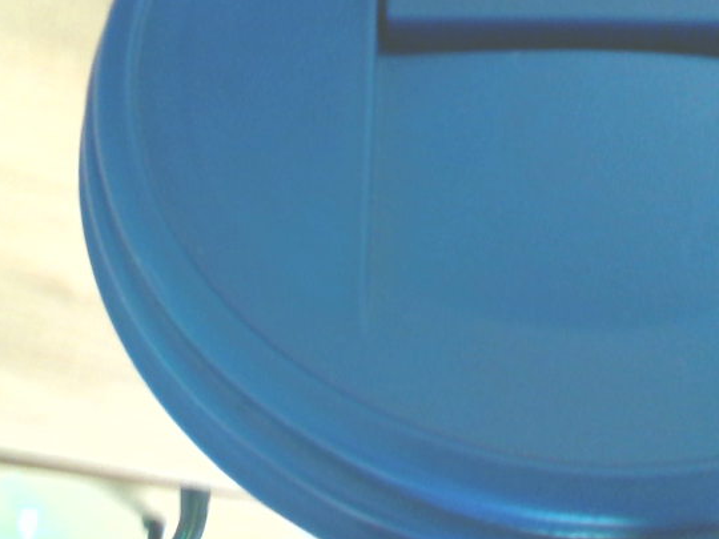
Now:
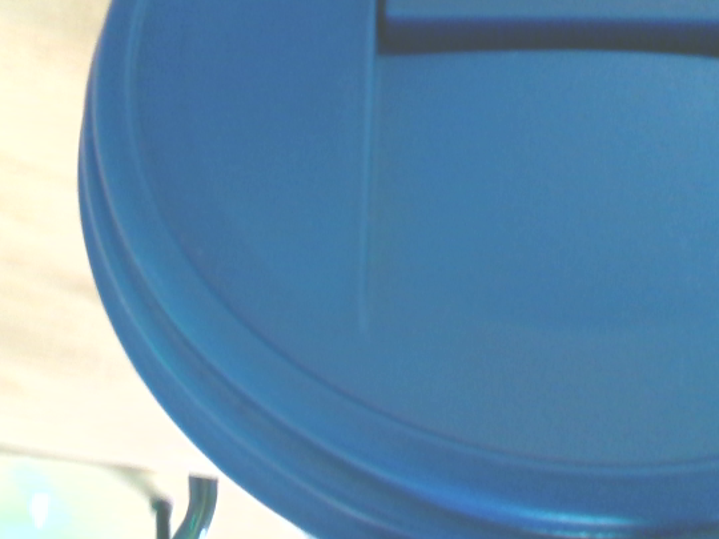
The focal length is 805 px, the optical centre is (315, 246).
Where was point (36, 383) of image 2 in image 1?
[10, 389]
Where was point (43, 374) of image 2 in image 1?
[16, 379]
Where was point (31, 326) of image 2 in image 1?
[3, 328]
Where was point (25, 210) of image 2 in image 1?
out of view
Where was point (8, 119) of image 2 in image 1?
out of view
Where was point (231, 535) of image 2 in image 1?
out of view
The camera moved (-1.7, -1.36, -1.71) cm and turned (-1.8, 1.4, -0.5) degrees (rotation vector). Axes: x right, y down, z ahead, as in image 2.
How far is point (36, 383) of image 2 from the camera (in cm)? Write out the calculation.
Same point in image 1: (10, 389)
Lens distortion: small
With the camera's turn undone = (10, 389) rotated by (1.8, -1.4, 0.5) degrees = (-12, 362)
Shift in x = -12 - 36 = -48 px
Pixels from centre = -12 - 315 = -327 px
Depth = (focal length * move right - pixels from centre * move ahead) / shift = (805 * (-1.7) - (-327) * (-1.71)) / (-48) = (-1368.5 - 559.17) / (-48) = -1927.67 / (-48) = 40.2 cm
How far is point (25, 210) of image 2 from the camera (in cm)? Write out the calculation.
Same point in image 1: out of view, so can't triangulate
Depth: about 36.3 cm
